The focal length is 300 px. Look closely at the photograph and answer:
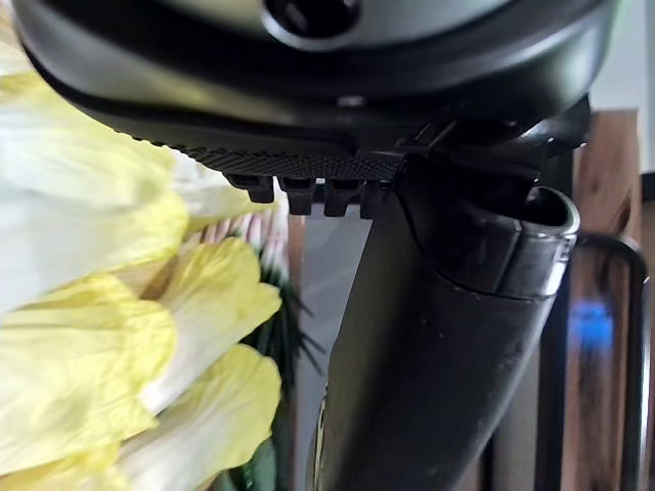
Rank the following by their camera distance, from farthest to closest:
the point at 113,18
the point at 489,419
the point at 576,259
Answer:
the point at 576,259
the point at 489,419
the point at 113,18

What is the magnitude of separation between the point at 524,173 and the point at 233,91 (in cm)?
5.0

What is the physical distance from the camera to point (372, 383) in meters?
0.061

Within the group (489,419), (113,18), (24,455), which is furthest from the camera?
(24,455)

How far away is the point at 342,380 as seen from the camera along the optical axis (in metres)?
0.077

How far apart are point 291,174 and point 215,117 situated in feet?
0.097

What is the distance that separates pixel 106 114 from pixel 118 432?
0.207 metres

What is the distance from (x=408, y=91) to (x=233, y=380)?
0.334m

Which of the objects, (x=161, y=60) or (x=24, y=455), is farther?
(x=24, y=455)

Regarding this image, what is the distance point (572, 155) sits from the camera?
310mm

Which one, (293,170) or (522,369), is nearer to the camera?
(522,369)

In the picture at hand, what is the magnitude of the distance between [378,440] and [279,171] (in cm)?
6.7

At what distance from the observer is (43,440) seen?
152mm

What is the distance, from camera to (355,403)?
66mm

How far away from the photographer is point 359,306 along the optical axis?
0.072 m

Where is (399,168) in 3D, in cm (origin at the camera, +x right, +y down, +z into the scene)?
(1.2, -1.9, 6.2)

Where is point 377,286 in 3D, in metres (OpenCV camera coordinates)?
(0.008, 0.005, 0.062)

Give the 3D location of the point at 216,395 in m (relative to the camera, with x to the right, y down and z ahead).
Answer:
(-0.120, 0.130, 0.299)

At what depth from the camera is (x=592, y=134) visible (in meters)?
0.308

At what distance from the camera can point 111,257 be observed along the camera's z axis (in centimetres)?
18.7

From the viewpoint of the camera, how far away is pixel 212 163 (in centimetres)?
7.4

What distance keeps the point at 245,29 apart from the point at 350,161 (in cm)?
3.1

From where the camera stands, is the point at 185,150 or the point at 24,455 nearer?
the point at 185,150
